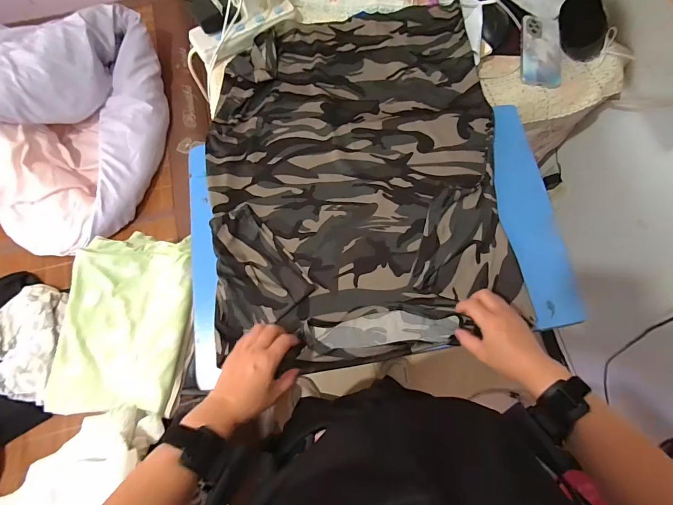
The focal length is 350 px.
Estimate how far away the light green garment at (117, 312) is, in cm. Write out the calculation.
Edges: (139, 232), (139, 409)
Actual size ≈ 33.9 cm
Apparent size = 409 - 232 = 177 px
Distance = focal length * actual size / apparent size = 350 * 33.9 / 177 = 67.0 cm
